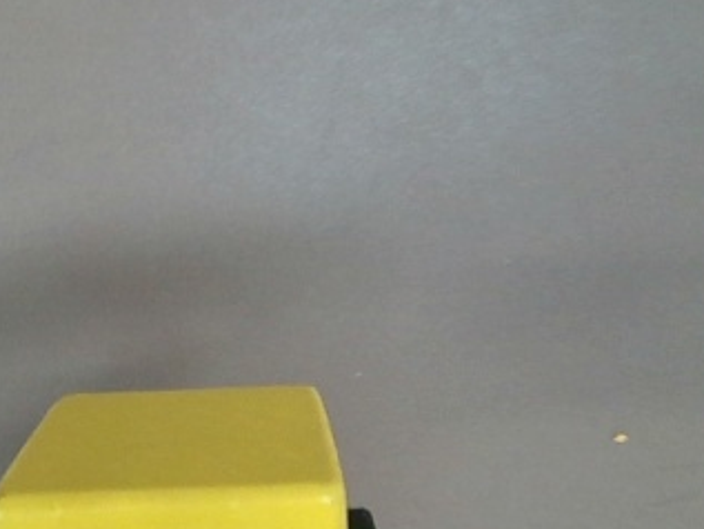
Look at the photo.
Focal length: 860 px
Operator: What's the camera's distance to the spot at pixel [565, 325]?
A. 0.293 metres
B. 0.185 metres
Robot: A. 0.293 metres
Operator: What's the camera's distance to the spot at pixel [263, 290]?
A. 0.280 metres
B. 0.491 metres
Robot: A. 0.280 metres
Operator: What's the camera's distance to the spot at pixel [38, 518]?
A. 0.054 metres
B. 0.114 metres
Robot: B. 0.114 metres
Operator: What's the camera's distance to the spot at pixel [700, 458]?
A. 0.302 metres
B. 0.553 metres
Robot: A. 0.302 metres
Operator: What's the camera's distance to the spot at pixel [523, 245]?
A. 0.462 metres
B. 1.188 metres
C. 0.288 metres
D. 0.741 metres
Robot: C. 0.288 metres
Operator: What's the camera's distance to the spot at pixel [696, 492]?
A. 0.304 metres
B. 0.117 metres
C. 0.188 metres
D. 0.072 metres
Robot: A. 0.304 metres
